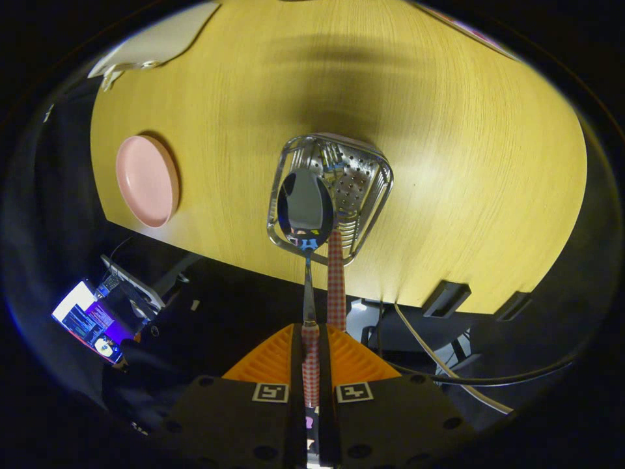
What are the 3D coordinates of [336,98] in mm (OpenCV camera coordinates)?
(24, -160, 175)

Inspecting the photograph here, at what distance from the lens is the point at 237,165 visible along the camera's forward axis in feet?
0.82

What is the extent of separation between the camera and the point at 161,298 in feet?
2.31

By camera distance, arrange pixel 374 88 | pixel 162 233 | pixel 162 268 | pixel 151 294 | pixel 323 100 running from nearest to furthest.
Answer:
pixel 374 88
pixel 323 100
pixel 162 233
pixel 151 294
pixel 162 268

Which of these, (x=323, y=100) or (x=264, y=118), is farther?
(x=264, y=118)

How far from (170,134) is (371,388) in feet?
1.31

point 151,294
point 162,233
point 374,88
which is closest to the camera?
point 374,88

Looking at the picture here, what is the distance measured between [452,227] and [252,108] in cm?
28.5

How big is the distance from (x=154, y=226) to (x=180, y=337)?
251 mm

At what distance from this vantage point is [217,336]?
0.29 metres

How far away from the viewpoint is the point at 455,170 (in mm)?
181

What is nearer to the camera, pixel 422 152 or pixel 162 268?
pixel 422 152

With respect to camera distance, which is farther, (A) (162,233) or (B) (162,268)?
(B) (162,268)

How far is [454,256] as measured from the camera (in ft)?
0.78

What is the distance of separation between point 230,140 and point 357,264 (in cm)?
25.4

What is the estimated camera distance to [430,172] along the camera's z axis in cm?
19.3

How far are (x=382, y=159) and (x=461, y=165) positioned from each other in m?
0.10

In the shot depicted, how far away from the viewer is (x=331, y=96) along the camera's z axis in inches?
6.89

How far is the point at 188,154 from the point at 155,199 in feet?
0.48

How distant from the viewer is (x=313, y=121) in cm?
19.6

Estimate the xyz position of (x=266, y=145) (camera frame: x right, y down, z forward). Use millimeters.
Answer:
(-53, -119, 225)

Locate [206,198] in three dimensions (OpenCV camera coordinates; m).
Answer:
(-0.161, -0.065, 0.295)

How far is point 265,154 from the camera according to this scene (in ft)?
0.76
